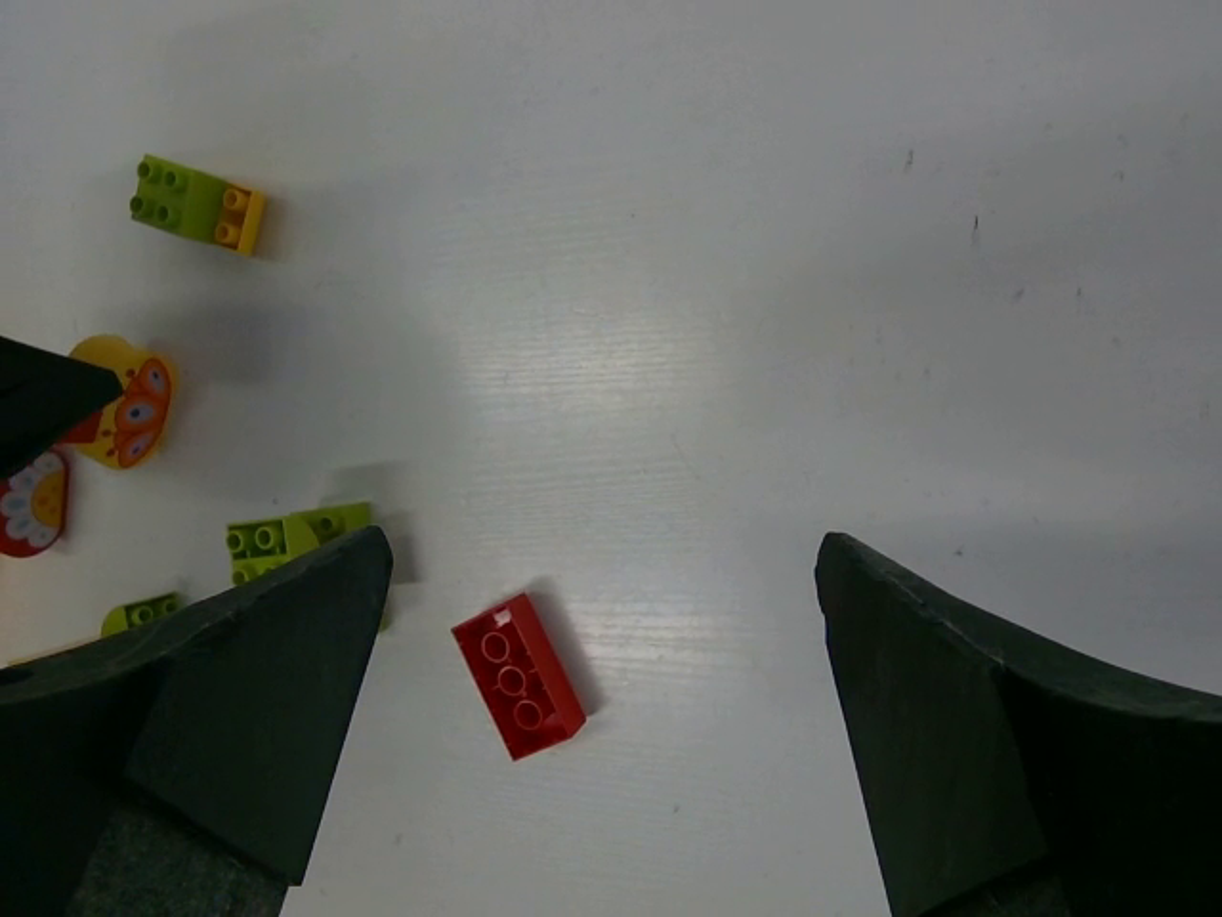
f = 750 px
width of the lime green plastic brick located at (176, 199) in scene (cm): 3.8
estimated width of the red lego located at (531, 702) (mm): 36
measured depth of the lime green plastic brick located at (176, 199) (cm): 34.2
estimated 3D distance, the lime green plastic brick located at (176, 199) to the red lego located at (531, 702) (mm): 279
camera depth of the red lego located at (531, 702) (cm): 31.9
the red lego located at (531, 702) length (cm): 6.4
